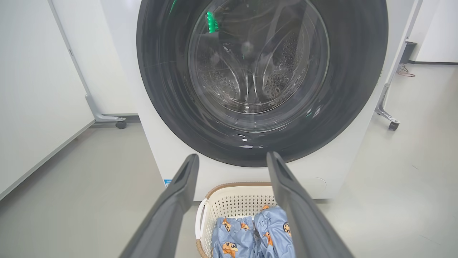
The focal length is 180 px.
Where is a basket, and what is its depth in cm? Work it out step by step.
Location: (233, 199)
Edges: (195, 236), (263, 181)
Size in pixels = sqrt((263 - 195)^2 + (236 - 181)^2) = 87 px
True size: about 24.4 cm
Depth = focal length * true size / size in pixels = 180 * 24.4 / 87 = 50.5 cm
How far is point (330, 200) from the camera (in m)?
0.628
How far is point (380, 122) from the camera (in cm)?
108.5
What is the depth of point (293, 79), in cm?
42.7
